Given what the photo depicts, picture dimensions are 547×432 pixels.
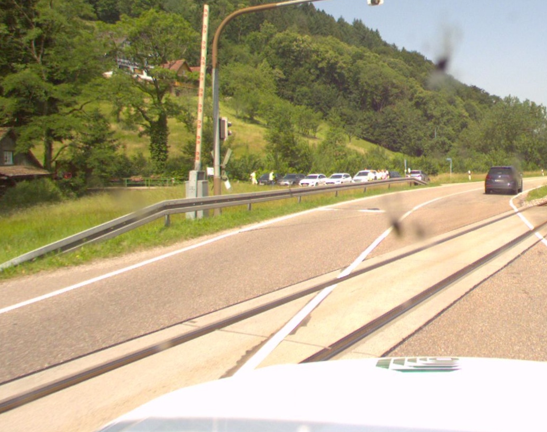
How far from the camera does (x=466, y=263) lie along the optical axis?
7.32 m

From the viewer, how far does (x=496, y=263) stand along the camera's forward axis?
7151 millimetres

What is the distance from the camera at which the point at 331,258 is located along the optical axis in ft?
27.5

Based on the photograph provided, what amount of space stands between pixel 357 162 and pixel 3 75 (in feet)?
127

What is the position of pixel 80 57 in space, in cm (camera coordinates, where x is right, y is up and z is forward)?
(-1725, 1511, 5381)

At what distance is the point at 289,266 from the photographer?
7878mm

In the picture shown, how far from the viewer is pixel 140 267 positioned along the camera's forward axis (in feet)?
28.0

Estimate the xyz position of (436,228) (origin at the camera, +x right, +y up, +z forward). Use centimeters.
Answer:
(383, -33, 1149)

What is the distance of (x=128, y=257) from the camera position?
9.37 meters

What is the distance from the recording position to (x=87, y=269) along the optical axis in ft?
27.8

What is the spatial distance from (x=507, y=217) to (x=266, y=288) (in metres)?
9.12

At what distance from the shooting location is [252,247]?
9713mm

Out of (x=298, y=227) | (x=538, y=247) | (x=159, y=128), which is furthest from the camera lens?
(x=159, y=128)

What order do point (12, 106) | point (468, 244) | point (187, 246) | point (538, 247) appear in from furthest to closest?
1. point (12, 106)
2. point (187, 246)
3. point (468, 244)
4. point (538, 247)

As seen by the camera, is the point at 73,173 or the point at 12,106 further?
the point at 73,173

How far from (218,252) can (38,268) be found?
249 centimetres

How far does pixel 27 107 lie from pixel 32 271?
4636 cm

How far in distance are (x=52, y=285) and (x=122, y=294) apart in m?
1.27

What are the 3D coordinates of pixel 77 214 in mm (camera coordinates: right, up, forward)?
(-9007, 251, 28706)

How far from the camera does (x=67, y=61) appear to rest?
174 ft

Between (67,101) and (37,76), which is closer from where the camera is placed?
(37,76)

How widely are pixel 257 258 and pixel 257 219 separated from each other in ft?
17.7

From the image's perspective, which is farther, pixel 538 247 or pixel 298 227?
pixel 298 227
